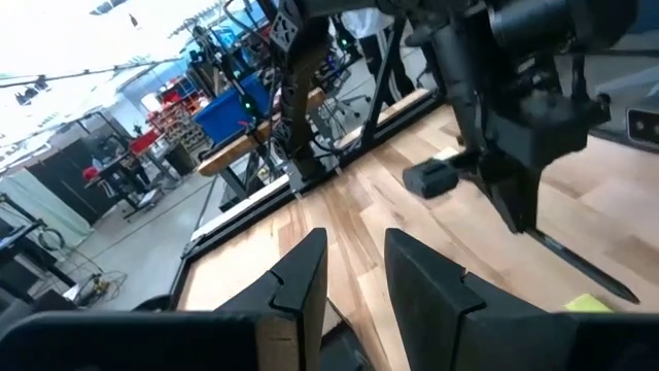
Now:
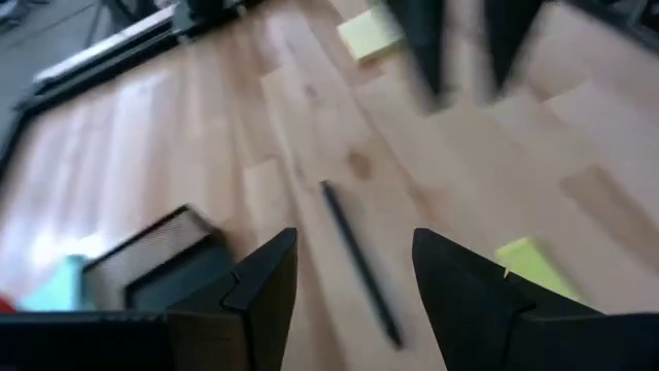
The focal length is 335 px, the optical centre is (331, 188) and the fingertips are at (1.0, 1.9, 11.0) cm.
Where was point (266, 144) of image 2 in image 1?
[371, 257]
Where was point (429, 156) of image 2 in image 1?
[497, 247]
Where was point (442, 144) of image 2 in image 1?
[505, 238]
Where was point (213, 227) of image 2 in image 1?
[343, 316]
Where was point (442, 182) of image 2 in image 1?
[511, 264]
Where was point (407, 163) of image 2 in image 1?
[481, 254]
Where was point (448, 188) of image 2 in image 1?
[516, 267]
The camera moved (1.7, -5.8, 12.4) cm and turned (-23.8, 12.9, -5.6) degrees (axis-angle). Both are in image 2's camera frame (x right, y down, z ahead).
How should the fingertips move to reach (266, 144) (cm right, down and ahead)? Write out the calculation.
In image 1: (371, 257)
Lens distortion: small
Without the rotation = (371, 257) rotated by (23.8, -12.9, 5.6) degrees = (294, 115)
Disparity in y = 115 - 144 = -29 px
Pixels from centre = 115 - 188 = -73 px
Depth = (focal length * move down - pixels from centre * move ahead) / disparity = (335 * (-5.8) - (-73) * 12.4) / (-29) = (-1943 - (-905.2)) / (-29) = -1037.8 / (-29) = 35.8 cm
Right of the camera = (x - centre x) * depth / focal length = (266 - 331) * 35.8 / 335 = -6.9 cm
Down from the camera = (y - centre y) * depth / focal length = (144 - 188) * 35.8 / 335 = -4.7 cm
From the fingertips = (right, down, depth) - fingertips = (-6.9, -4.7, 35.8) - (1.0, 1.9, 11.0) = (-7.9, -6.6, 24.8) cm
Is that point where the fingertips would close? no
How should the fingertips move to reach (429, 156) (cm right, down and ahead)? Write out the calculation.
In image 1: (497, 247)
Lens distortion: small
Without the rotation = (497, 247) rotated by (23.8, -12.9, 5.6) degrees = (412, 118)
Disparity in y = 118 - 156 = -38 px
Pixels from centre = 118 - 188 = -70 px
Depth = (focal length * move down - pixels from centre * move ahead) / disparity = (335 * (-5.8) - (-70) * 12.4) / (-38) = (-1943 - (-868)) / (-38) = -1075 / (-38) = 28.3 cm
Right of the camera = (x - centre x) * depth / focal length = (429 - 331) * 28.3 / 335 = 8.3 cm
Down from the camera = (y - centre y) * depth / focal length = (156 - 188) * 28.3 / 335 = -2.7 cm
From the fingertips = (right, down, depth) - fingertips = (8.3, -2.7, 28.3) - (1.0, 1.9, 11.0) = (7.3, -4.6, 17.3) cm
Is that point where the fingertips would close? no
